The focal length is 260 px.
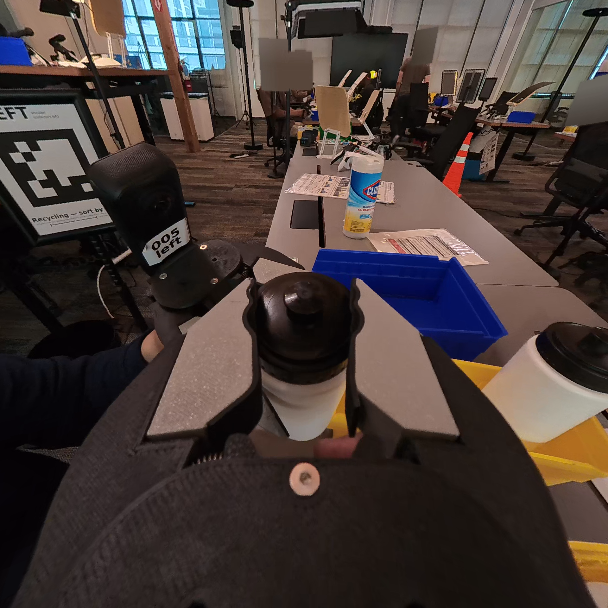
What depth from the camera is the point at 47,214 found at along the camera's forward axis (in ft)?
2.095

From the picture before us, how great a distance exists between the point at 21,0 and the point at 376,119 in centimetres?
485.6

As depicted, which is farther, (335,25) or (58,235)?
(335,25)

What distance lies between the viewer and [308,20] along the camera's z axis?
1.096 meters

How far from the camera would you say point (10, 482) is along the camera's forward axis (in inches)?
11.60

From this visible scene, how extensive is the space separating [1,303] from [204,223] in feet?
5.056

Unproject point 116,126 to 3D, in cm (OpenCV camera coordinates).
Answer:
(-107.2, -101.1, 145.6)

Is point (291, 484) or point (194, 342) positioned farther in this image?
point (194, 342)

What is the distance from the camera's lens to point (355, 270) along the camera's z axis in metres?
0.551

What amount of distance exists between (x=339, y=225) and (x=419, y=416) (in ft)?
2.803

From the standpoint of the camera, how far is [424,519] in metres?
0.045

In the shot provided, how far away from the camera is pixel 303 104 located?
3.604 m

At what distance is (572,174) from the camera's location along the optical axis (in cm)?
214.4

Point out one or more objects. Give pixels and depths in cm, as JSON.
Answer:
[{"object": "yellow bin", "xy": [572, 450], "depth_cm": 28.8}, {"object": "blue bin", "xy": [427, 296], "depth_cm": 57.6}, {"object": "grey table", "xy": [513, 263], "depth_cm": 70.5}]

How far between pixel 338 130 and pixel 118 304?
5.811 ft

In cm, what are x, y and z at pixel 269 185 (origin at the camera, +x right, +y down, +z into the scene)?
(-46.8, -161.6, 347.6)

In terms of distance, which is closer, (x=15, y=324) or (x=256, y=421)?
(x=256, y=421)

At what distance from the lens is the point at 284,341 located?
4.85 inches
